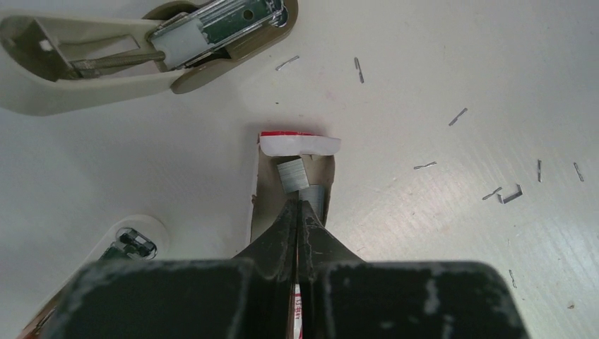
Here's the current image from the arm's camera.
Which sits in front relative to the camera, the stapler at (212, 32) or the point at (540, 301)?
(1) the stapler at (212, 32)
(2) the point at (540, 301)
Answer: (1) the stapler at (212, 32)
Need depth of the point at (346, 64) from the camera.
(1) 146mm
(2) 74mm
(3) 104mm
Answer: (1) 146mm
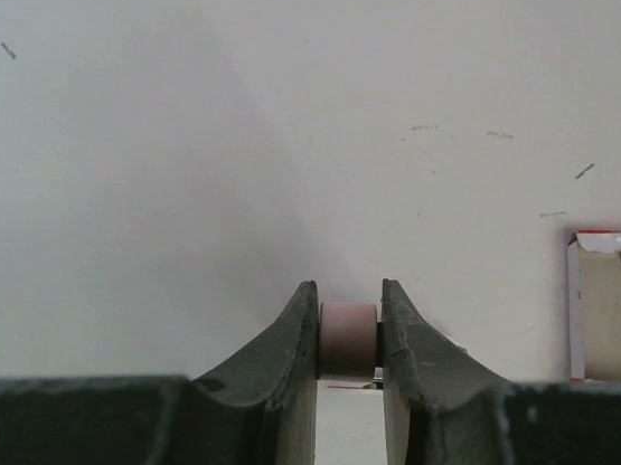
Which sits in front relative to the camera, the tiny stapler at (348, 340) or the point at (207, 197)?
(1) the point at (207, 197)
(2) the tiny stapler at (348, 340)
Answer: (2) the tiny stapler at (348, 340)
Need depth of the point at (384, 115) from the camera.
(1) 246mm
(2) 54mm
(3) 115mm
(4) 526mm
Answer: (1) 246mm
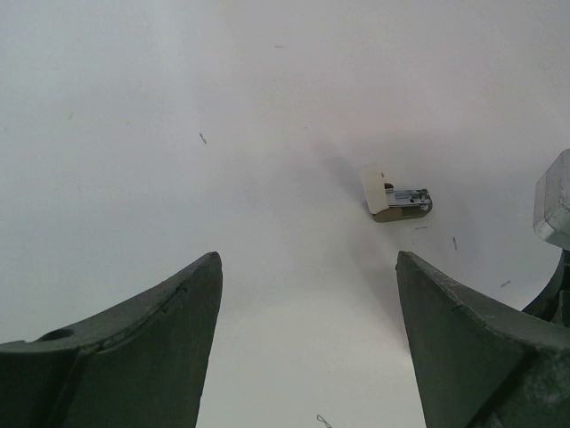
Which sits in front relative to the camera, the stapler at (398, 198) or the point at (279, 66)?
(1) the point at (279, 66)
(2) the stapler at (398, 198)
Answer: (2) the stapler at (398, 198)
Need depth of the point at (224, 221) from the camera.
(1) 817mm
(2) 512mm
(3) 321mm
Answer: (3) 321mm
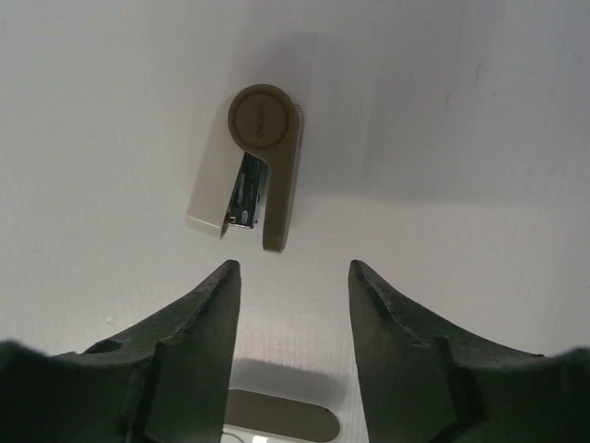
Need depth of the stapler at (250, 166) from the camera.
(1) 911mm
(2) 504mm
(3) 154mm
(4) 278mm
Answer: (3) 154mm
